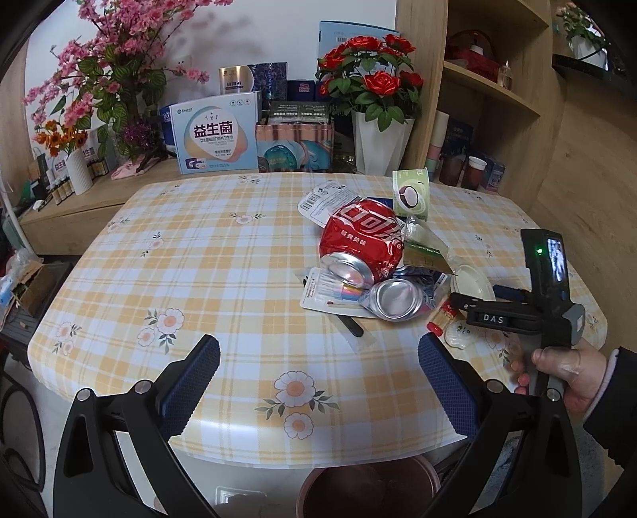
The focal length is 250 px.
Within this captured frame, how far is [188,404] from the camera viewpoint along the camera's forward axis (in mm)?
73

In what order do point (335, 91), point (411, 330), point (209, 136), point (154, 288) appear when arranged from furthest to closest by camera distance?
point (209, 136) > point (335, 91) > point (154, 288) > point (411, 330)

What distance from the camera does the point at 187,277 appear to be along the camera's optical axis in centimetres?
31.3

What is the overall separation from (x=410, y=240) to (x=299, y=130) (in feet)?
1.373

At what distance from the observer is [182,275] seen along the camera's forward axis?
1.033ft

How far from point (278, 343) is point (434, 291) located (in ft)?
0.651

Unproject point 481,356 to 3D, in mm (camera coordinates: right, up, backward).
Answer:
(206, -114, -240)

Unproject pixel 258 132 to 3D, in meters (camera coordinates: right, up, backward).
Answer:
(-0.145, 0.334, -0.542)

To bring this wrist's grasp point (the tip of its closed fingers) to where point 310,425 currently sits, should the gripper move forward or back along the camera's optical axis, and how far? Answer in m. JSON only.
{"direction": "forward", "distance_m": 0.059}

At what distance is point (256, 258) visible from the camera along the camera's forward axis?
349 millimetres

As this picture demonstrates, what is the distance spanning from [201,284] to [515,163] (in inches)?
38.99

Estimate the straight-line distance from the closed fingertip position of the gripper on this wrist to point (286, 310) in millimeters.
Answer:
160

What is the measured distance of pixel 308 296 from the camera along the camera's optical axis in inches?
11.62

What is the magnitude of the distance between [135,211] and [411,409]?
63.1 centimetres

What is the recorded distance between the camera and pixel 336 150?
2.625ft

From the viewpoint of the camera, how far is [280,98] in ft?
2.078

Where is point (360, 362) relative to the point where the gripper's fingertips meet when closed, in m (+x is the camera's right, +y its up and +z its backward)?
(0.046, -0.067, -0.110)

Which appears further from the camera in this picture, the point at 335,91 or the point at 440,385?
the point at 335,91

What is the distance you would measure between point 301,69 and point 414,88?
0.450 meters

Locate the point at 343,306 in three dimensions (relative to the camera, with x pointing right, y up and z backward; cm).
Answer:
(3.2, -4.9, -28.6)

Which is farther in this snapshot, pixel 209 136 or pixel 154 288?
pixel 209 136

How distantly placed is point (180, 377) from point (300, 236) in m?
0.330

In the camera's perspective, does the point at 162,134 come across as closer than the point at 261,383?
No

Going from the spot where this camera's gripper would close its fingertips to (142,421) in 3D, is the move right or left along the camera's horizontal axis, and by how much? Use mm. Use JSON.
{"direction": "left", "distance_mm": 51}

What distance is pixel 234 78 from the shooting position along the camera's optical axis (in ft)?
1.840

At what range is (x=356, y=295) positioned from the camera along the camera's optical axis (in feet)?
0.964

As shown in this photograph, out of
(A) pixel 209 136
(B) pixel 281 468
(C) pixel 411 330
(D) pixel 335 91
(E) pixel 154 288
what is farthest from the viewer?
(A) pixel 209 136
